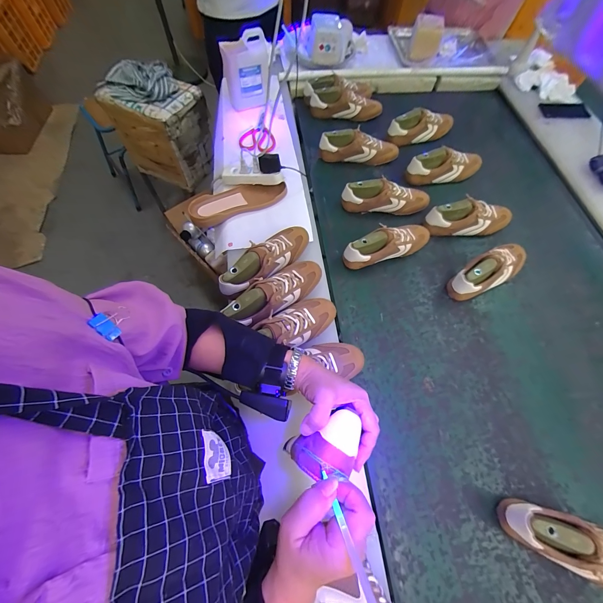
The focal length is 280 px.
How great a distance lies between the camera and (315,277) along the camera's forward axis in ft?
2.139

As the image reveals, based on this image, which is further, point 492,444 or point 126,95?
point 126,95

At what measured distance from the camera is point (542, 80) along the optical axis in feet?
3.568

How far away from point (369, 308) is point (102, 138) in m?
1.992

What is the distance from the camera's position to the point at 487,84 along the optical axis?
111.2cm

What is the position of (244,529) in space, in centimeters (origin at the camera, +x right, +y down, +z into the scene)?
(-6.1, 24.3, 29.9)

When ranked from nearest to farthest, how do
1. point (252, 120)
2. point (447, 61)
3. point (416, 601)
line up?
point (416, 601)
point (252, 120)
point (447, 61)

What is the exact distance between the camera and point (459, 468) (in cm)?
58.4

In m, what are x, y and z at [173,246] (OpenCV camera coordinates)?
(-0.750, -0.325, 1.638)

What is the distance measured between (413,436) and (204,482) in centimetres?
49.8

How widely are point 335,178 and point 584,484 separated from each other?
3.202 ft

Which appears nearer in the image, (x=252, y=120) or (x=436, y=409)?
(x=436, y=409)

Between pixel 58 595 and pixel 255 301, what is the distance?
45.2cm

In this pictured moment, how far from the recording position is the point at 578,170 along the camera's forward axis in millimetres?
891

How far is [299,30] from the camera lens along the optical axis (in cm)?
104.5

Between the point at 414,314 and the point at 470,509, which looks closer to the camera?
the point at 470,509

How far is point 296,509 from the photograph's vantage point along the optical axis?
0.254 metres

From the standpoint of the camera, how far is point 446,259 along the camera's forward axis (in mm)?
801

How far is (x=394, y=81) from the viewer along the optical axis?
3.509 ft

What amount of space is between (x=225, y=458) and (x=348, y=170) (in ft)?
3.017

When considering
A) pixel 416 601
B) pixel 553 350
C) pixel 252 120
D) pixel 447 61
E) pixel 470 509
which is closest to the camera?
pixel 416 601

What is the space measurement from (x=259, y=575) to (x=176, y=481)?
15.6 centimetres

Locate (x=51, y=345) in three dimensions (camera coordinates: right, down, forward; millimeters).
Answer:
(-179, 31, 200)
